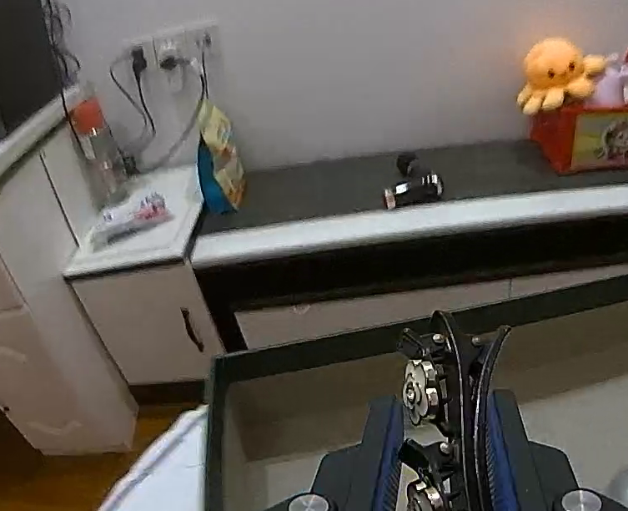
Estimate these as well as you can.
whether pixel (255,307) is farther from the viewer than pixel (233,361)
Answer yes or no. yes
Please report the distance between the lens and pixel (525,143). 120.1 cm
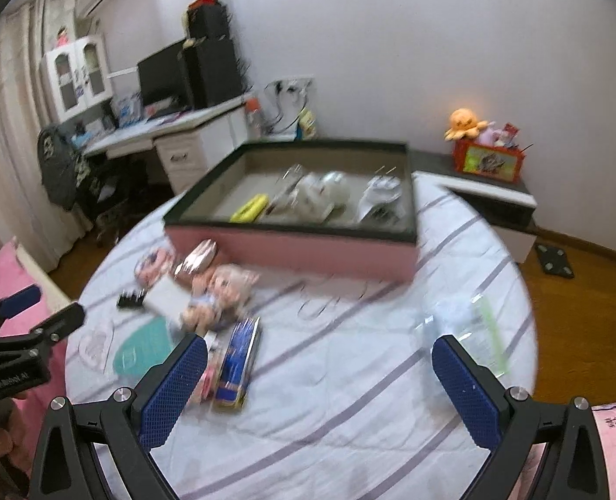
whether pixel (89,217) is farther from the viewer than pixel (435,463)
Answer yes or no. yes
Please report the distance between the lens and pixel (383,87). 113.9 cm
